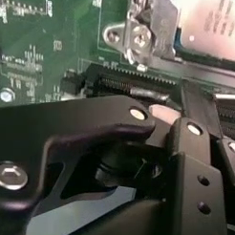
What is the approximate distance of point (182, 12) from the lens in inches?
5.63

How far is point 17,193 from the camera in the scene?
7.0 cm

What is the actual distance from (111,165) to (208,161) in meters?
0.03

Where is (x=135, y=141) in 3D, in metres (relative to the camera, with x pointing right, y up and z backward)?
(0.005, -0.007, -0.111)

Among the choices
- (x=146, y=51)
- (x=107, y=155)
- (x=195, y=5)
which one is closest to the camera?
(x=107, y=155)

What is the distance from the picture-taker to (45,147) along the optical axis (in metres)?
0.08

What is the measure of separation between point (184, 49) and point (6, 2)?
0.266ft

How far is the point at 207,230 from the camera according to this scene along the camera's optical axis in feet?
0.24

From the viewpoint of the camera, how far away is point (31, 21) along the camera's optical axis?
0.17m

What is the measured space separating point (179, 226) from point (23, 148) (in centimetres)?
3.6

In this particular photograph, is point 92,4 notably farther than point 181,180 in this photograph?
Yes

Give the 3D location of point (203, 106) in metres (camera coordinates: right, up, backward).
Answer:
(0.034, 0.004, -0.145)

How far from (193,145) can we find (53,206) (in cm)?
4.2

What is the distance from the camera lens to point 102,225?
76 millimetres

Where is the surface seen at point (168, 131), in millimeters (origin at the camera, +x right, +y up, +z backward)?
(16, -4, -120)

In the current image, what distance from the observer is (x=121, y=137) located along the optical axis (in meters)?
0.10

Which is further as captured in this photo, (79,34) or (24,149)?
(79,34)

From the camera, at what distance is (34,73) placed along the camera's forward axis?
0.19 meters

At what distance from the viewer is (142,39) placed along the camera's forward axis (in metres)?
0.16

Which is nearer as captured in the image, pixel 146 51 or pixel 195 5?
pixel 195 5

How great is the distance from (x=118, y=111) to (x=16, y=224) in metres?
0.05

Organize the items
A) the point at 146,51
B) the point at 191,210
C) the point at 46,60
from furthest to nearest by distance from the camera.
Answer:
1. the point at 46,60
2. the point at 146,51
3. the point at 191,210

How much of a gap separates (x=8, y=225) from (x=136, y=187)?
2.00 inches
